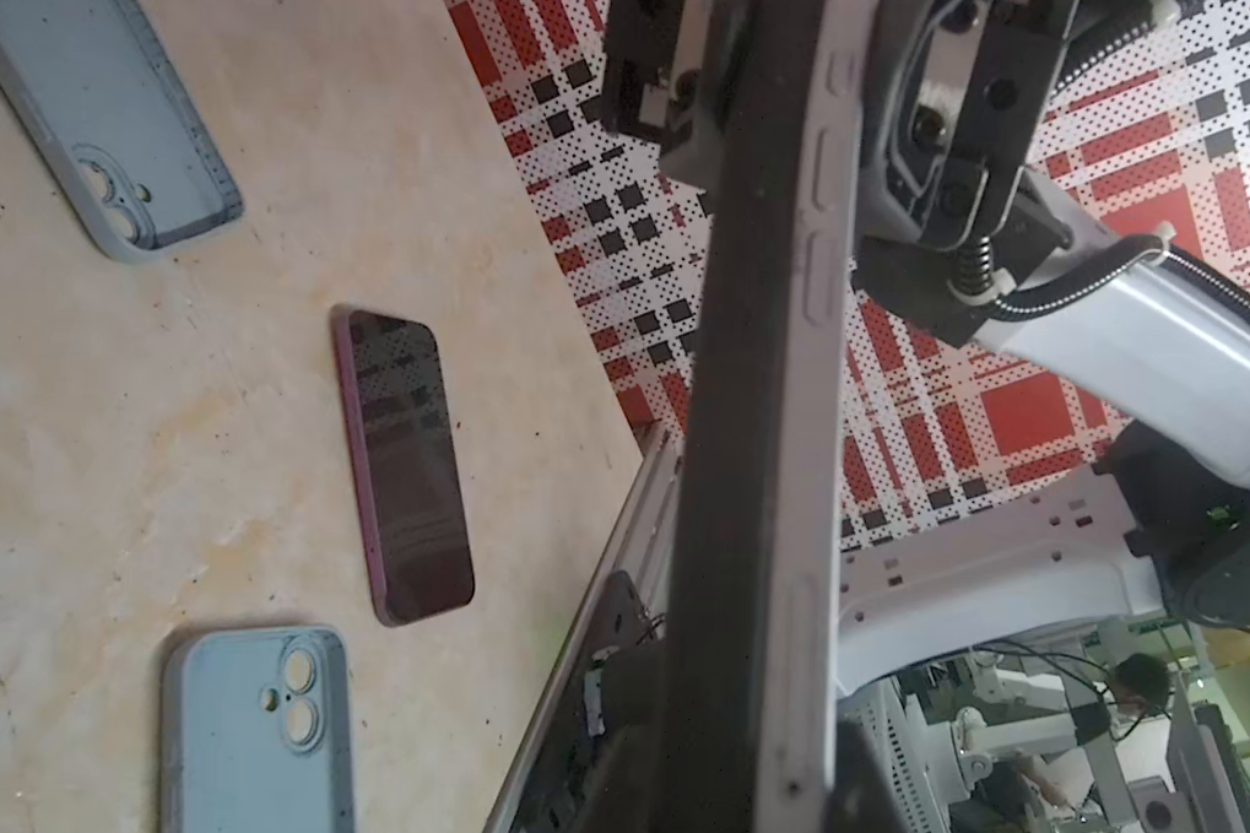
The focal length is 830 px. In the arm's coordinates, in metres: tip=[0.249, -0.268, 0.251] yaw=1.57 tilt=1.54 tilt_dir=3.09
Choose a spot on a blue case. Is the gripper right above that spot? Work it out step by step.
Blue case: pixel (254, 790)
Spot straight below the gripper: left of the picture
Offset right in the picture ≈ 0.108 m
Offset up in the picture ≈ 0.119 m
Picture right, in the arm's axes = (cos(yaw), sin(yaw)) = (cos(1.57), sin(1.57)) = (0.001, 1.000)
Picture up, in the arm's axes = (-sin(yaw), cos(yaw)) = (-1.000, 0.001)
Move = offset right × picture right + offset up × picture up = 0.108 × (0.001, 1.000) + 0.119 × (-1.000, 0.001) = (-0.119, 0.108) m
New position = tip + move = (0.249, -0.268) + (-0.119, 0.108) = (0.130, -0.160) m
Length of the move = √((-0.119)² + 0.108²) = 0.161 m
Lined up (within 0.02 m)? 0.161 ≥ 0.02, so no
